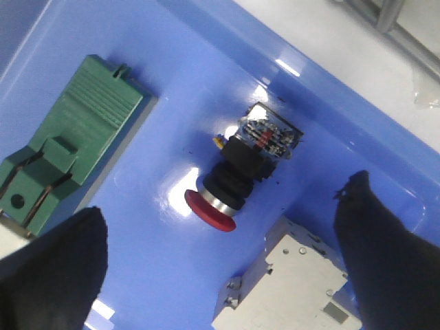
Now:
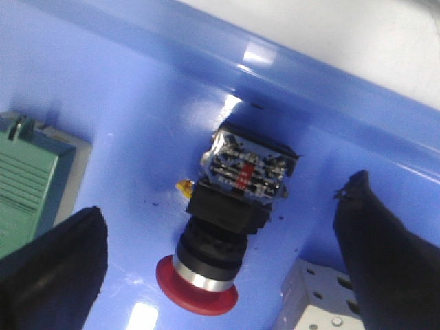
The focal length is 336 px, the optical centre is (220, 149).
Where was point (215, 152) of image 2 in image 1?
[249, 118]
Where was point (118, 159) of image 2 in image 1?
[174, 114]
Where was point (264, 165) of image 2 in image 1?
[279, 134]
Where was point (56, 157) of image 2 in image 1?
[141, 96]
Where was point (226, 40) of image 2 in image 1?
[275, 47]
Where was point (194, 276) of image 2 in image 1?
[214, 199]
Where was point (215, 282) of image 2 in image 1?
[226, 207]
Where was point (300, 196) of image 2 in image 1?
[295, 170]
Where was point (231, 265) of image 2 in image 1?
[239, 198]
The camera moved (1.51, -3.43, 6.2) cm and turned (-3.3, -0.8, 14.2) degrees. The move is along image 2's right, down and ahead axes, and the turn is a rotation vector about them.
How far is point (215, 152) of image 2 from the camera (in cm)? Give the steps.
Match in image 1: (249, 118)
Lens distortion: small
Corrected for the turn = (249, 118) rotated by (3.3, 0.8, -14.2) degrees = (243, 92)
Shift in y = 92 - 152 = -60 px
Pixels from centre = 92 - 149 = -57 px
Depth = (focal length * move down - pixels from centre * move ahead) / shift = (336 * (-3.43) - (-57) * 6.2) / (-60) = (-1152.48 - (-353.4)) / (-60) = -799.08 / (-60) = 13.3 cm
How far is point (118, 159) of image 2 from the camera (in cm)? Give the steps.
Match in image 1: (174, 114)
Lens distortion: small
Corrected for the turn = (174, 114) rotated by (3.3, 0.8, -14.2) degrees = (169, 106)
Shift in y = 106 - 159 = -53 px
Pixels from centre = 106 - 149 = -43 px
Depth = (focal length * move down - pixels from centre * move ahead) / shift = (336 * (-3.43) - (-43) * 6.2) / (-53) = (-1152.48 - (-266.6)) / (-53) = -885.88 / (-53) = 16.7 cm
